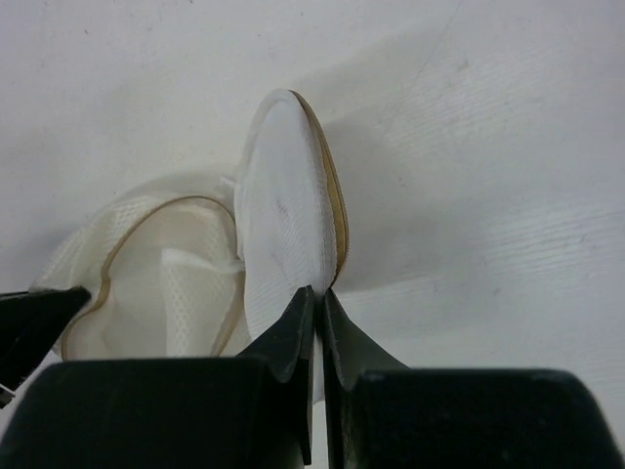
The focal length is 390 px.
the surface at (288,21) camera distance: 27.1 centimetres
the surface at (266,25) depth from viewpoint: 27.6 centimetres
lens-to-surface at (563,94) distance: 22.8 centimetres
the surface at (556,175) z distance from camera: 23.7 centimetres
